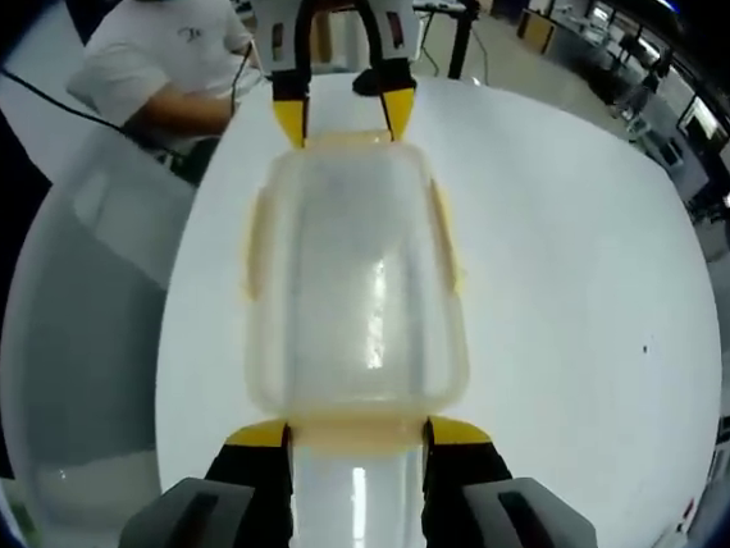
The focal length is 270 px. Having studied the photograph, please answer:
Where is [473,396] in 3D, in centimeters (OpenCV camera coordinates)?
(9.2, 10.2, 19.9)

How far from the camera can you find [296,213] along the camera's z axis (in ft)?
0.69

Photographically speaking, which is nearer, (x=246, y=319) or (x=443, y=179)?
(x=246, y=319)

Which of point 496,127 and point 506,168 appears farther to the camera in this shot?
point 496,127

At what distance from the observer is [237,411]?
0.634ft

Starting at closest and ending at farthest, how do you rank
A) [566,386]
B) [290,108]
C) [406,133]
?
1. [290,108]
2. [566,386]
3. [406,133]

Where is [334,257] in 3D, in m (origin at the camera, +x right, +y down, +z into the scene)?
(-0.022, -0.012, 0.195)

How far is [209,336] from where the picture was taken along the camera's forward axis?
0.22 metres

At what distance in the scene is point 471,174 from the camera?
0.29 metres

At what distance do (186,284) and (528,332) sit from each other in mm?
344

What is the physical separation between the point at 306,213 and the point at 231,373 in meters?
0.15

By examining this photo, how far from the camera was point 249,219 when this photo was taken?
10.48 inches

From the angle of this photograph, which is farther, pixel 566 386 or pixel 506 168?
pixel 506 168

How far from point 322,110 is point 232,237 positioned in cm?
23.2

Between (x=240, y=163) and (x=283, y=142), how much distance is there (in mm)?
62

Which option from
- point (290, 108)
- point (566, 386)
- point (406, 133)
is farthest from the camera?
point (406, 133)

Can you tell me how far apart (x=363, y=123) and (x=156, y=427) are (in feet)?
1.44

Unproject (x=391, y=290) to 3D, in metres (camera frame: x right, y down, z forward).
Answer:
(0.018, 0.011, 0.187)

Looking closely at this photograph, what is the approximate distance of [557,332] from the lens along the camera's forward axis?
0.22 m

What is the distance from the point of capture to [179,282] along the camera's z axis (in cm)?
23.9

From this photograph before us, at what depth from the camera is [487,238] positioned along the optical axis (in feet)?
0.84

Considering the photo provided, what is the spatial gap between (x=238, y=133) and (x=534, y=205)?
413 millimetres

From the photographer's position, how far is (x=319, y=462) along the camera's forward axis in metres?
0.18
